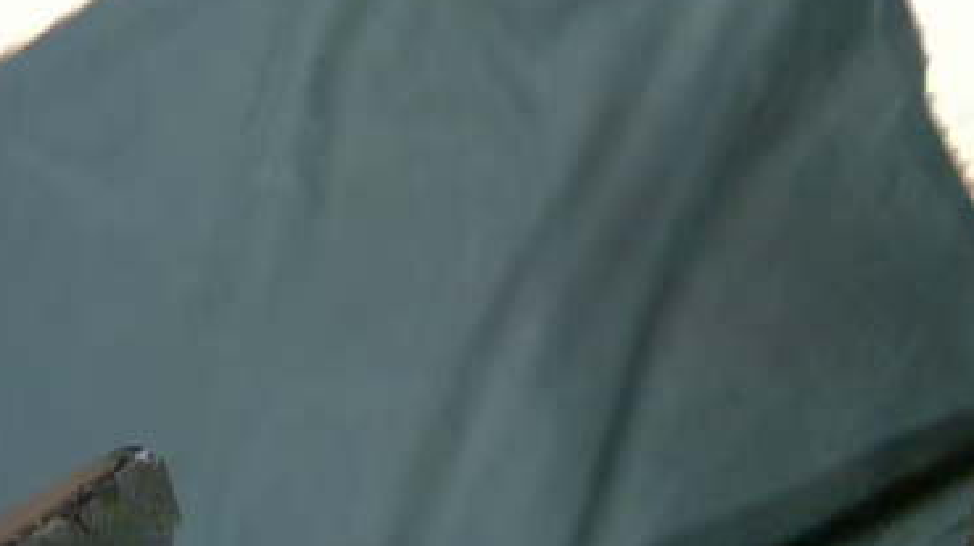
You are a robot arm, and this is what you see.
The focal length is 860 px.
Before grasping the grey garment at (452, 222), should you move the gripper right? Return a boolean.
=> false
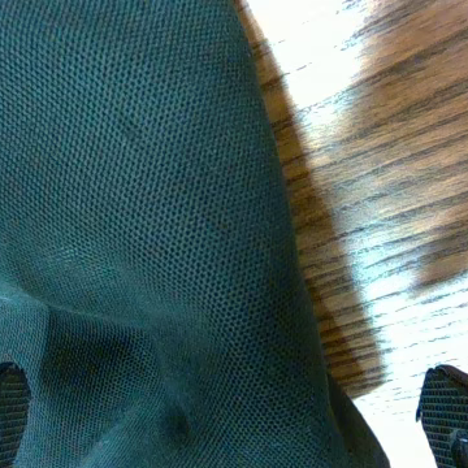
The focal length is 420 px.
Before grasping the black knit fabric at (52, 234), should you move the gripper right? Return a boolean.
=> false
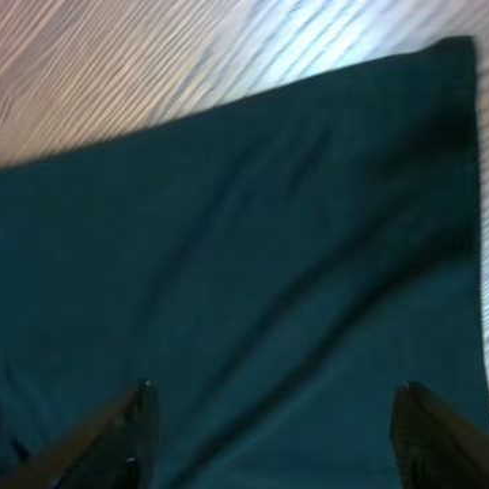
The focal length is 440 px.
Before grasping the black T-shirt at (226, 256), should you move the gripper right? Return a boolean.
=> false
